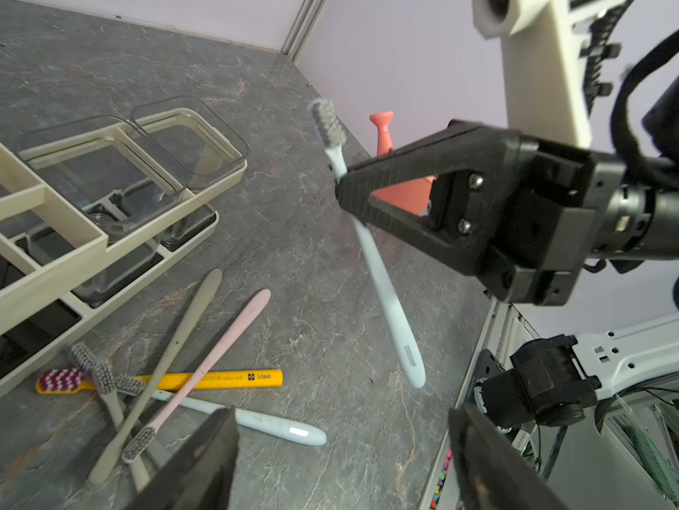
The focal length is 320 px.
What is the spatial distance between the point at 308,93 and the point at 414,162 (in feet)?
2.14

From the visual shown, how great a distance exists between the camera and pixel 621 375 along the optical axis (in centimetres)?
34.6

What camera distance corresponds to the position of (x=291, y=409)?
313mm

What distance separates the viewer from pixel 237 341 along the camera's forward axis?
0.32m

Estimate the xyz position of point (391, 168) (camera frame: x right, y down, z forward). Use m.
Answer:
(0.023, -0.036, 0.141)

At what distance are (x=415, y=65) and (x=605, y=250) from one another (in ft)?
2.12

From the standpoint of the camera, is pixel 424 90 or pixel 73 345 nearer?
pixel 73 345

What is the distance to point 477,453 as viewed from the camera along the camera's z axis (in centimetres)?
8.5

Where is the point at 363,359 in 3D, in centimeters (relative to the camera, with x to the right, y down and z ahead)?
(2.8, 11.6, 39.3)

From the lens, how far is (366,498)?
0.31m

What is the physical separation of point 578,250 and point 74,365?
0.31 meters

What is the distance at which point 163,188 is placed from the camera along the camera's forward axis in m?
0.26

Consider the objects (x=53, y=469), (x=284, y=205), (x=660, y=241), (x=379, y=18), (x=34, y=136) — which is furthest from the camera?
(x=379, y=18)

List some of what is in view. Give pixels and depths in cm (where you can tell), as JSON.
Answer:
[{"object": "yellow toothbrush", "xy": [222, 379], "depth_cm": 28.3}, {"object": "light-blue toothbrush", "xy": [378, 268]}]

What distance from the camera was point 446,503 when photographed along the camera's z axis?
1.175ft

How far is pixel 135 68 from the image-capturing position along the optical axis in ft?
1.43

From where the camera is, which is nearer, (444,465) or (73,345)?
(73,345)

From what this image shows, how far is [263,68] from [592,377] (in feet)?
2.33
